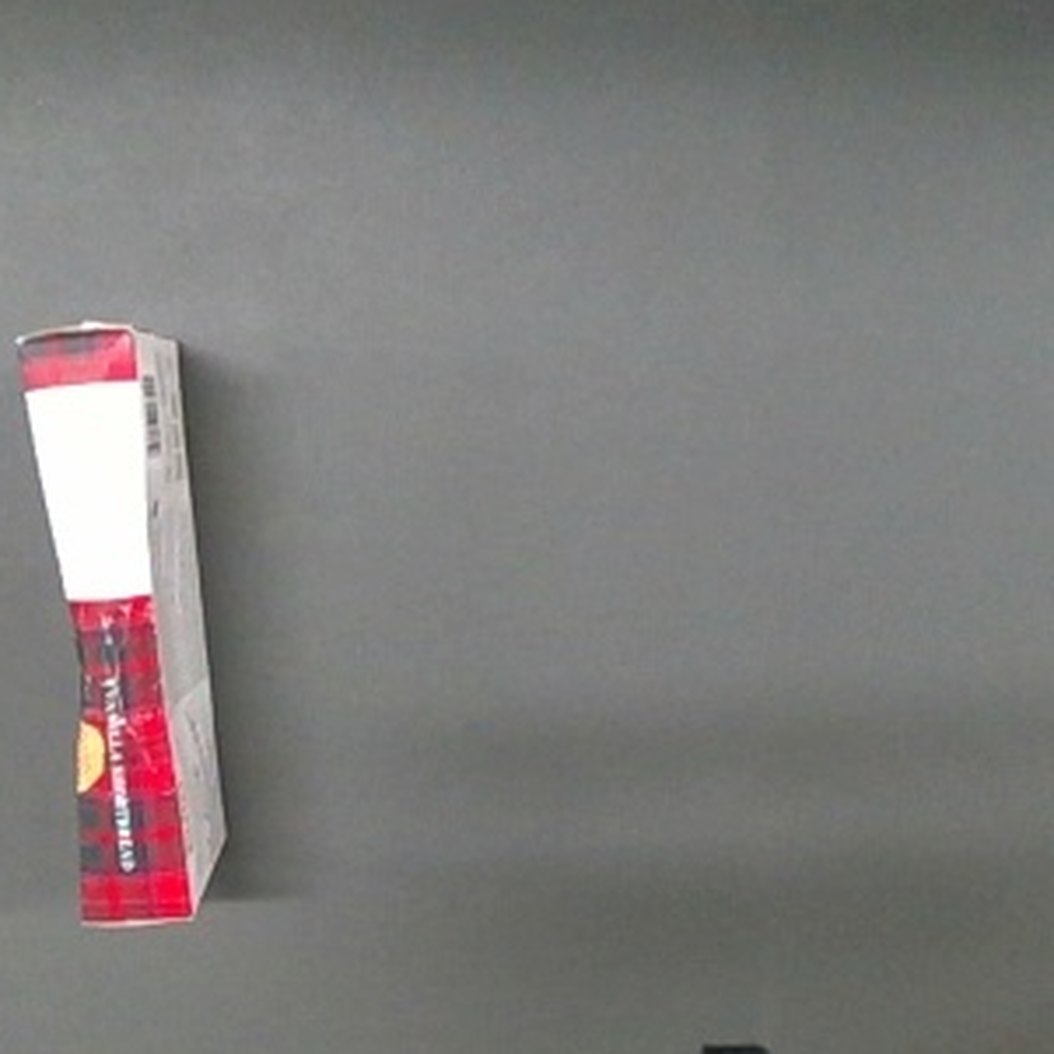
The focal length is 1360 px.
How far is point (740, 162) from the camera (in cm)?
50.4
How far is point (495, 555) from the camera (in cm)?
53.3
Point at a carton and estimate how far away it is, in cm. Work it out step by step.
Position in the image: (120, 618)
Opposite edges: (94, 322), (163, 921)
Apparent span = √((163 - 94)² + (921 - 322)²) = 603 px
Real span ≈ 21.3 cm
Depth = focal length × real span / apparent span = 1360 × 21.3 / 603 = 48.0 cm
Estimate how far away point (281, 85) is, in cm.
49.9
